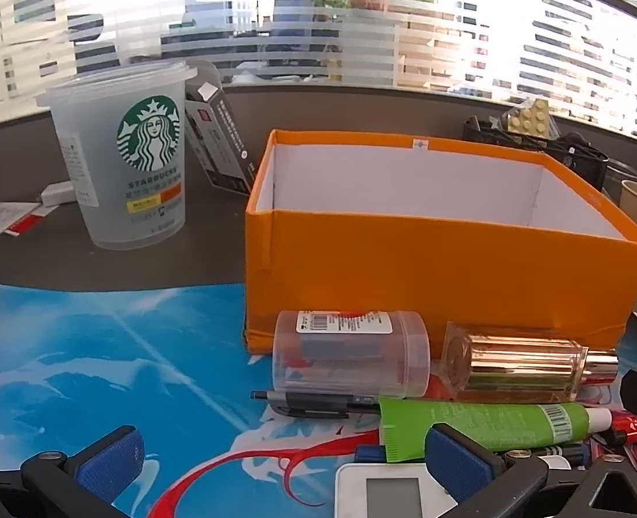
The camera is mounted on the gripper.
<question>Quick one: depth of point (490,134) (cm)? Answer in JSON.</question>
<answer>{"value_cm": 50.0}</answer>
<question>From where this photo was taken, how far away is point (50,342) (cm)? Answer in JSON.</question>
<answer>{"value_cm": 27.8}</answer>
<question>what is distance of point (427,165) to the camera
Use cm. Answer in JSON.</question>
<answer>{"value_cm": 42.0}</answer>
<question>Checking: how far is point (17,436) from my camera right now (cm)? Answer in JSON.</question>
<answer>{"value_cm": 20.2}</answer>
